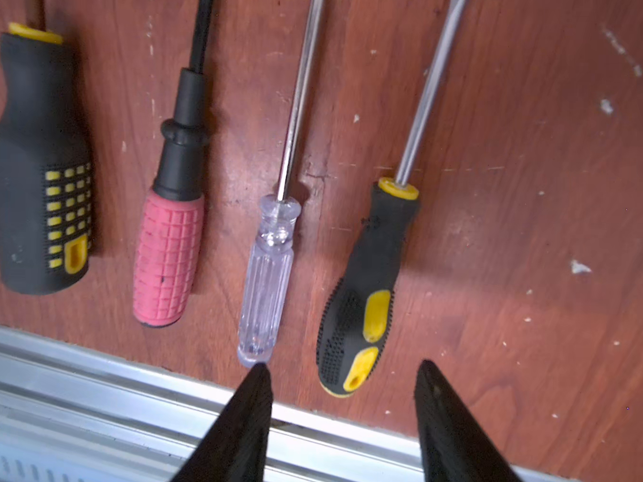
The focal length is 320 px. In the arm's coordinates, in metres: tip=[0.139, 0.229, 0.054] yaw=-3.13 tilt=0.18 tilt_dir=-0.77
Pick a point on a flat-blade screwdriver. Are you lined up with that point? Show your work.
Flat-blade screwdriver: pixel (362, 299)
Going straight down, the gripper lands at: (351, 326)
Gap right in the picture ≈ 0.004 m
Gap up in the picture ≈ 0.009 m
Picture right, in the arm's axes = (cos(yaw), sin(yaw)) = (cos(-3.13), sin(-3.13)) = (-1.000, -0.012)
Picture up, in the arm's axes = (-sin(yaw), cos(yaw)) = (0.012, -1.000)
Move = gap right × picture right + gap up × picture up = 0.004 × (-1.000, -0.012) + 0.009 × (0.012, -1.000) = (-0.004, -0.009) m
New position = tip + move = (0.139, 0.229) + (-0.004, -0.009) = (0.135, 0.220) m
Distance to move = √((-0.004)² + (-0.009)²) = 0.010 m
Lined up (within 0.02 m)? 0.010 < 0.02, so yes
